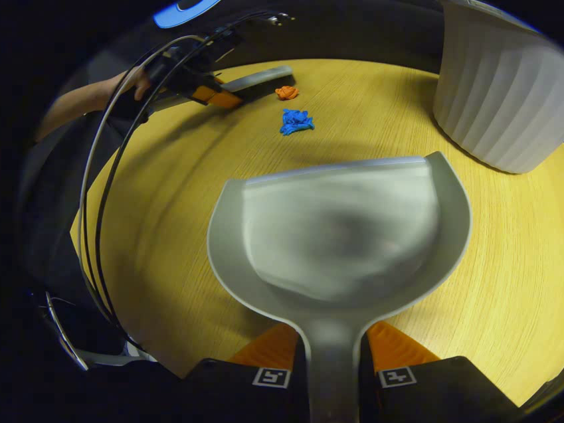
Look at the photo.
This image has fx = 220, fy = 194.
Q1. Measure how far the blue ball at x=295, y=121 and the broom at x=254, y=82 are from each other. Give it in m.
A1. about 0.160 metres

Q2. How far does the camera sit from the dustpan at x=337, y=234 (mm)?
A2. about 162 millimetres

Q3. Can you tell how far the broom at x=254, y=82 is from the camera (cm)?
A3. about 31.3 centimetres

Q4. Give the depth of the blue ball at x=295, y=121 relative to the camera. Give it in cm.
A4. about 25.5 centimetres

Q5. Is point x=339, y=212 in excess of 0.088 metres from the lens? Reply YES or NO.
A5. YES

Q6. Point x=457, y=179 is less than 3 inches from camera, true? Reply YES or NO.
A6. NO

